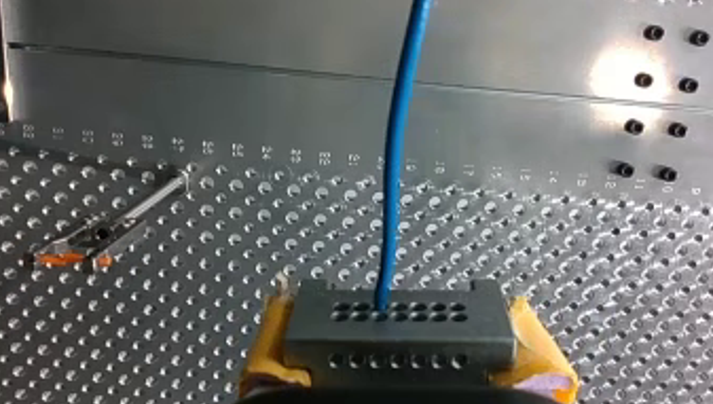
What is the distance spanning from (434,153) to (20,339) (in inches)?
13.29

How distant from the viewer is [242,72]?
42.9 centimetres

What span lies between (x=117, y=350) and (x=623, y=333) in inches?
15.02

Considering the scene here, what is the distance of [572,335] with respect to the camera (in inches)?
18.47

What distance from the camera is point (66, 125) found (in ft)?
1.454

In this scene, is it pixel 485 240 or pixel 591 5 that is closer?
pixel 591 5

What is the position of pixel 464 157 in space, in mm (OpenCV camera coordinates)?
(74, -31, 437)

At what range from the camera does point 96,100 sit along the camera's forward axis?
1.437ft

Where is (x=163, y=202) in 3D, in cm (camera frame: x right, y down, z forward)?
(-13.5, 0.0, 45.6)

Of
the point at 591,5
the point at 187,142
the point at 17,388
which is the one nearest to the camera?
the point at 591,5

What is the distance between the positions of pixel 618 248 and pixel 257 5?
0.299 metres

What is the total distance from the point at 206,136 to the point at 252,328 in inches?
5.75

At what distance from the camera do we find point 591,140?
0.430 metres

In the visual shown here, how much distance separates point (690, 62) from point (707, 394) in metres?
0.255

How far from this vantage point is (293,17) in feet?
1.371

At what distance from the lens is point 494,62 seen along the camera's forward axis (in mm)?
420

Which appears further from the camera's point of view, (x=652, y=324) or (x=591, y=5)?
(x=652, y=324)

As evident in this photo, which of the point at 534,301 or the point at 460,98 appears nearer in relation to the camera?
the point at 460,98

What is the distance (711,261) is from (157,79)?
40.7cm

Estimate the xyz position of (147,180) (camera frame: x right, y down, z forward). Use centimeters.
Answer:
(-14.4, -1.4, 45.0)

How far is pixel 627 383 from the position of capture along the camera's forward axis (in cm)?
47.8

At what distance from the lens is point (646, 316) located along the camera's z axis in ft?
1.519

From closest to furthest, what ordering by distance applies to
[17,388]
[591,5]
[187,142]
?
[591,5]
[187,142]
[17,388]
